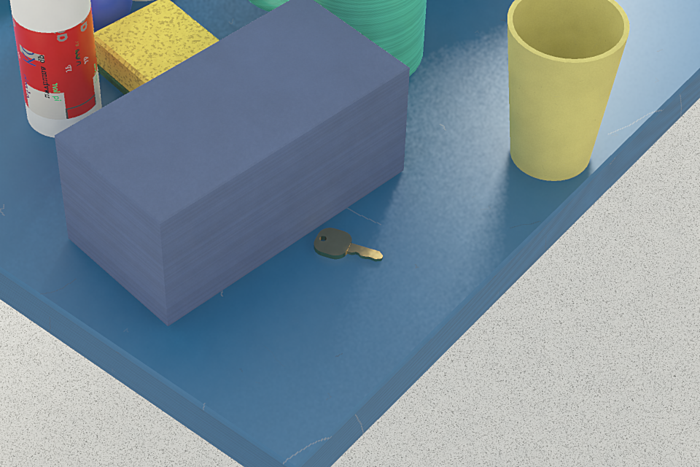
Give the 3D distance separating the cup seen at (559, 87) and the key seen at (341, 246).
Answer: 150 mm.
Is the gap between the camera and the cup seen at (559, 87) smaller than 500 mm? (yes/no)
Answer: No.
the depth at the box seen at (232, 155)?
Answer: 950 mm.
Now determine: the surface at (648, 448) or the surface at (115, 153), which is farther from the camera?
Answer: The surface at (648, 448).
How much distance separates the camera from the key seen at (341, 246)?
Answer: 1013 mm.
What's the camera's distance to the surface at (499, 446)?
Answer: 1966 mm.
